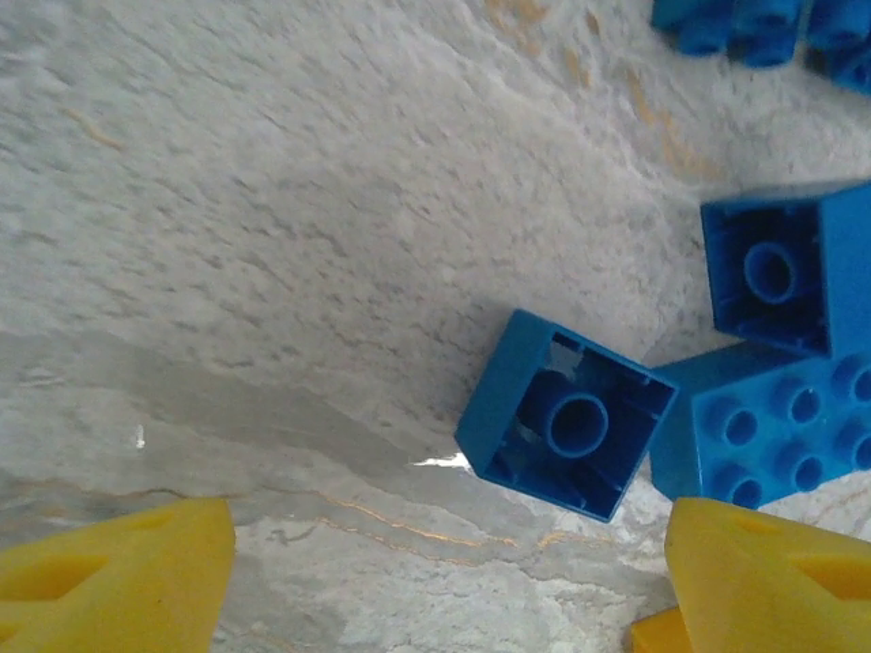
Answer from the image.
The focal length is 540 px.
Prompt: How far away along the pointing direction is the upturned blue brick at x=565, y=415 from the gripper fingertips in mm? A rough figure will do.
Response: Roughly 24 millimetres

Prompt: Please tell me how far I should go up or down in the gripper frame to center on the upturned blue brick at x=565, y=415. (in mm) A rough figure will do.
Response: Up by 7 millimetres

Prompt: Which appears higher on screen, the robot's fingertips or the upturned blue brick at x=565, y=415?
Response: The upturned blue brick at x=565, y=415

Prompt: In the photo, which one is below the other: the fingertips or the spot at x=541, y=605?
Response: The spot at x=541, y=605

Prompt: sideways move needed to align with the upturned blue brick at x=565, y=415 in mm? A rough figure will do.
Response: Right by 24 millimetres

